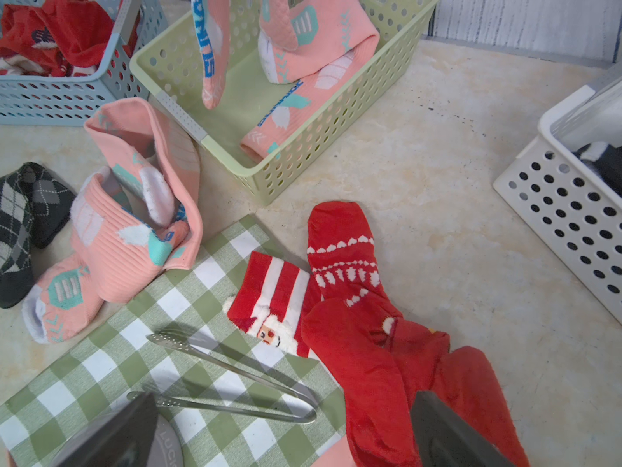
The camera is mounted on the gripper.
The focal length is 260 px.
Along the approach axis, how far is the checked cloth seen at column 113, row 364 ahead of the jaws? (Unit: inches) 5 inches
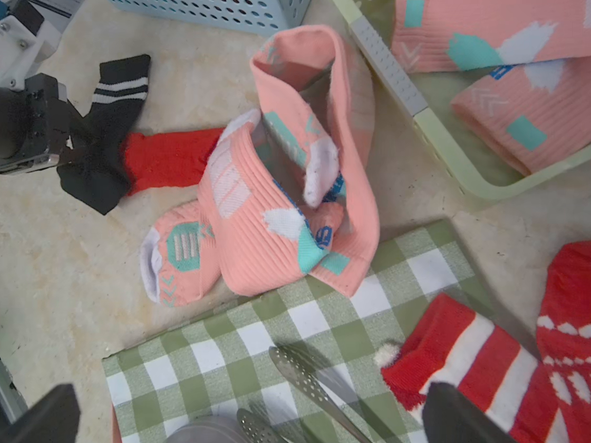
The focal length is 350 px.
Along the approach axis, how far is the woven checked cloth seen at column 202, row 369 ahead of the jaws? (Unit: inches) 6 inches
